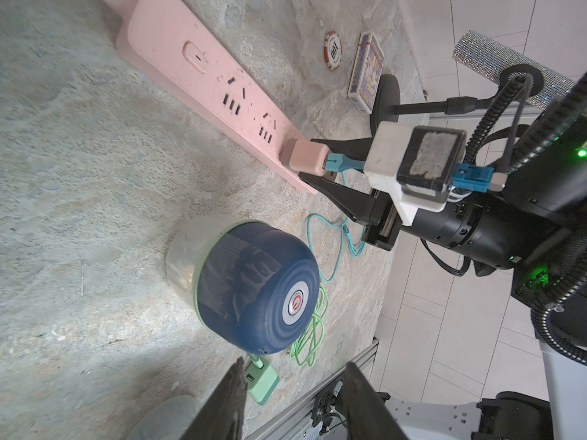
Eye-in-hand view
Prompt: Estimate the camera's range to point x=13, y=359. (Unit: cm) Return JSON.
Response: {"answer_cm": 14.5}

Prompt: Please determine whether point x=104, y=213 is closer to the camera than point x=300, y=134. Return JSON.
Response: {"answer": true}

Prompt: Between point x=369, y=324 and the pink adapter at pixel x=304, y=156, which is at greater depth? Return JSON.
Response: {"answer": "point x=369, y=324"}

